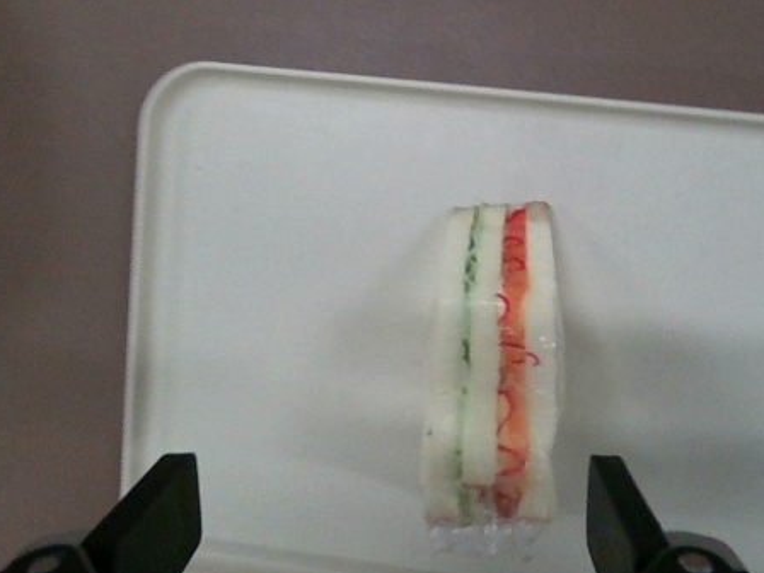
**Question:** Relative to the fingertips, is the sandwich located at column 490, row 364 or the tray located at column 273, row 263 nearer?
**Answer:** the sandwich

